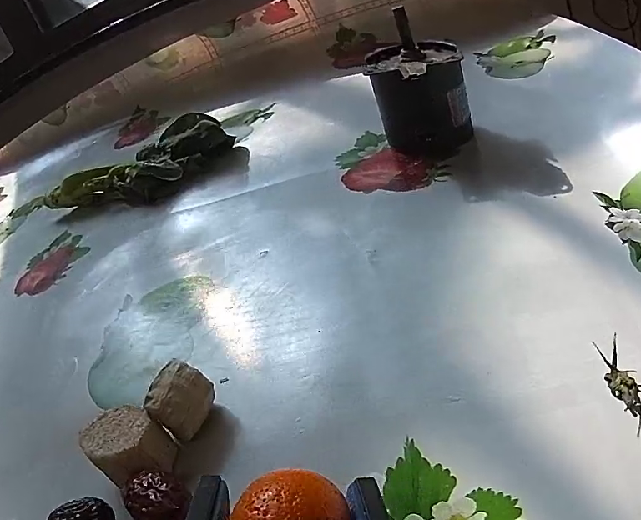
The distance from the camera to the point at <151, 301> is 0.27m.
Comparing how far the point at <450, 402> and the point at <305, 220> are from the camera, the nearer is the point at <450, 402>.
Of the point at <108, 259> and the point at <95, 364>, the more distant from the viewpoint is the point at <108, 259>.
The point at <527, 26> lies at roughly 0.44m from the camera.
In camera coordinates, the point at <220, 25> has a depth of 0.55m.
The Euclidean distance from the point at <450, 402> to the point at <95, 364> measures 0.18m.
